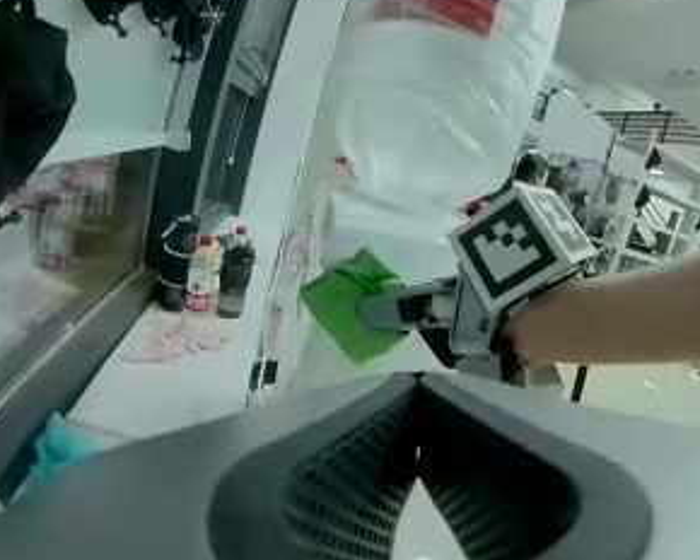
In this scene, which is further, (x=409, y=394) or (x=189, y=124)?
(x=189, y=124)

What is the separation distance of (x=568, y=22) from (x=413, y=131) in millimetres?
4017

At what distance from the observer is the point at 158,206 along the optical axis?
95.5cm

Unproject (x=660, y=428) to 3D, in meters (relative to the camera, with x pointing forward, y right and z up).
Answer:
(0.067, 0.069, -0.039)

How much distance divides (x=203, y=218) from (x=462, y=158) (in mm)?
1415

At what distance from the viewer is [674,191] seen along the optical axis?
3042 millimetres

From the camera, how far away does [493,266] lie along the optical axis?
0.228m

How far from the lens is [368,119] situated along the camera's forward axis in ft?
1.140

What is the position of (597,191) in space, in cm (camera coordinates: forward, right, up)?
(314.3, 254.4, 82.3)

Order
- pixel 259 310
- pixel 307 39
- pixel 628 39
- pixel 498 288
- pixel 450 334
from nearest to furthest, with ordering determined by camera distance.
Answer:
pixel 498 288 → pixel 450 334 → pixel 259 310 → pixel 307 39 → pixel 628 39

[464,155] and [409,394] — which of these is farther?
[464,155]

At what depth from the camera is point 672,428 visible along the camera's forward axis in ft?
0.215

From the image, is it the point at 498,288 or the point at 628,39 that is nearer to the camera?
the point at 498,288

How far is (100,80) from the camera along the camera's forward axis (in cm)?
50.9

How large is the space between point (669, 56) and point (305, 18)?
149.13 inches

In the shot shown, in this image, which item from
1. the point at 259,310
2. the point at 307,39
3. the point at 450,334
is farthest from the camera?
the point at 307,39

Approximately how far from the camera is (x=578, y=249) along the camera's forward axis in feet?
0.704

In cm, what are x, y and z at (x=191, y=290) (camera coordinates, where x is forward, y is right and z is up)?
(91.5, -39.6, -3.6)

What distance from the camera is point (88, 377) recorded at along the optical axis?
627 millimetres

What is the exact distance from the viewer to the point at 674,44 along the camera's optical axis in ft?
7.114

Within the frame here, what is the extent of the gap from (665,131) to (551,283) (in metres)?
5.559

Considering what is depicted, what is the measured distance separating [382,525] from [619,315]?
192mm

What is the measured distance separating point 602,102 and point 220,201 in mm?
5033
